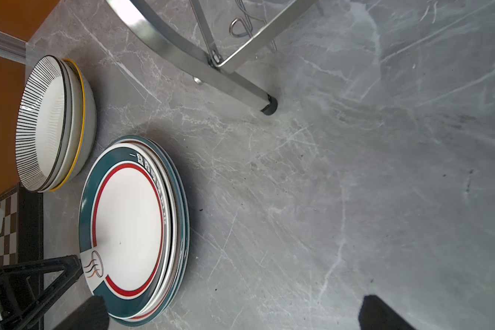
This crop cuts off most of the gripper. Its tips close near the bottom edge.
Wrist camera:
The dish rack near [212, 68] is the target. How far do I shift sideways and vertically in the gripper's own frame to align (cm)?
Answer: left: 1.8 / up: 7.0
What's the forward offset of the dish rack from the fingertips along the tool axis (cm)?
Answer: 10.5
